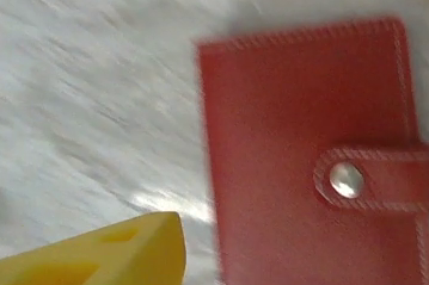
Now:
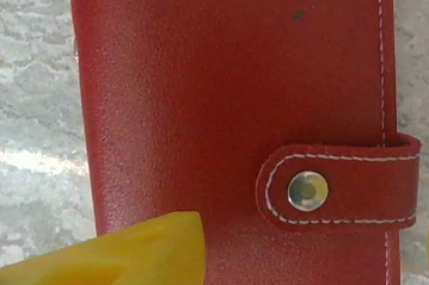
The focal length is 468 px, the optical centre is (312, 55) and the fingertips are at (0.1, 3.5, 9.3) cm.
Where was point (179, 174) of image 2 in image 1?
[262, 167]
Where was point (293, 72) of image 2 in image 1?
[335, 94]
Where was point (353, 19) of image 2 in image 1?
[377, 55]
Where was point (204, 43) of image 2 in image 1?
[276, 77]
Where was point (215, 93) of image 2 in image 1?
[285, 112]
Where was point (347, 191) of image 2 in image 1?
[377, 182]
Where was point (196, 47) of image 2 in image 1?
[271, 80]
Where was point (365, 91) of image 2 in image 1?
[389, 107]
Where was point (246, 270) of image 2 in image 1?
[307, 243]
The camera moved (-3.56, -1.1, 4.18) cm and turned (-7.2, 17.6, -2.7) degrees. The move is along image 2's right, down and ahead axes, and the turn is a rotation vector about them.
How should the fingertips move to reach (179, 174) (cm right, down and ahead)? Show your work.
In image 1: (262, 167)
Lens distortion: small
Without the rotation = (262, 167) rotated by (7.2, -17.6, 2.7) degrees = (105, 107)
Parallax in x = 105 - 179 = -74 px
Pixels from centre = 105 - 312 = -207 px
Depth = (focal length * move right - pixels from centre * move ahead) / parallax = (468 * (-3.56) - (-207) * 4.18) / (-74) = (-1666.08 - (-865.26)) / (-74) = -800.82 / (-74) = 10.8 cm
Right of the camera = (x - centre x) * depth / focal length = (179 - 312) * 10.8 / 468 = -3.1 cm
Down from the camera = (y - centre y) * depth / focal length = (174 - 55) * 10.8 / 468 = 2.7 cm
From the fingertips = (right, down, depth) - fingertips = (-3.1, 2.7, 10.8) - (0.1, 3.5, 9.3) = (-3.2, -0.8, 1.5) cm
Between the fingers? no
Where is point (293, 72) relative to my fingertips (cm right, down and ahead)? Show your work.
In image 1: (335, 94)
Lens distortion: small
Without the rotation = (335, 94) rotated by (7.2, -17.6, 2.7) degrees = (188, 33)
Parallax in x = 188 - 293 = -105 px
Pixels from centre = 188 - 312 = -124 px
Depth = (focal length * move right - pixels from centre * move ahead) / parallax = (468 * (-3.56) - (-124) * 4.18) / (-105) = (-1666.08 - (-518.32)) / (-105) = -1147.76 / (-105) = 10.9 cm
Right of the camera = (x - centre x) * depth / focal length = (293 - 312) * 10.9 / 468 = -0.4 cm
Down from the camera = (y - centre y) * depth / focal length = (72 - 55) * 10.9 / 468 = 0.4 cm
From the fingertips = (right, down, depth) - fingertips = (-0.4, 0.4, 10.9) - (0.1, 3.5, 9.3) = (-0.5, -3.1, 1.6) cm
Between the fingers? no
